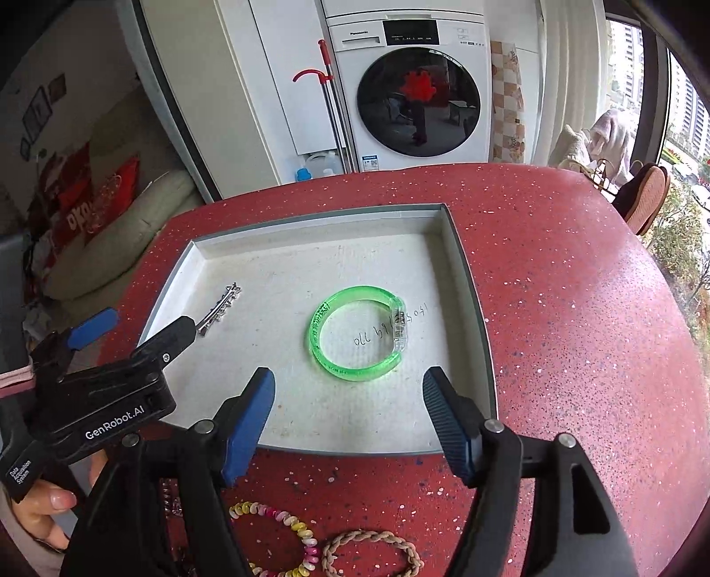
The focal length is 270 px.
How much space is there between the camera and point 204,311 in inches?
10.18

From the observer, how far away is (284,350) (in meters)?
0.211

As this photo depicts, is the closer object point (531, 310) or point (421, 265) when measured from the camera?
point (531, 310)

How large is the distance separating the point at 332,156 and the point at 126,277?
3.308 feet

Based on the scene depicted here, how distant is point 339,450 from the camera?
160 mm

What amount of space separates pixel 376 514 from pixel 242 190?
1060 millimetres

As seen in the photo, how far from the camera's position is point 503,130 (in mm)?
888

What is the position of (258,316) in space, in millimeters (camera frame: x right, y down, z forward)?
(-80, 12, 237)

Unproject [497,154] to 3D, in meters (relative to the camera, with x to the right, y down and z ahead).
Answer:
(0.698, -0.691, 0.995)

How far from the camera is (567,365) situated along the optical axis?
0.158 metres

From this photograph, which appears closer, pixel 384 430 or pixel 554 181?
pixel 384 430

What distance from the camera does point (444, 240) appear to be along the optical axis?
0.243 metres

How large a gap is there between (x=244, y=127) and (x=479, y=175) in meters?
0.764

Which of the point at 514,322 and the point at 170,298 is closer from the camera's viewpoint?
the point at 514,322

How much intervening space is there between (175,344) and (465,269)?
0.660 feet

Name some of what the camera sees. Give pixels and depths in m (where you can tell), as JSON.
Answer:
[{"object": "braided brown bracelet", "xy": [373, 553]}, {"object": "silver hair clip", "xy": [220, 306], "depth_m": 0.247}, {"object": "multicoloured spiral bracelet", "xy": [284, 533]}, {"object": "green translucent bracelet", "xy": [355, 333]}, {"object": "shallow white tray", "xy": [462, 266], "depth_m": 0.195}, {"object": "red table", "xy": [577, 311], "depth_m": 0.180}]

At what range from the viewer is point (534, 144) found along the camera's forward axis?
2.958ft

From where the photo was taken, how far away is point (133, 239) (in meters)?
0.666
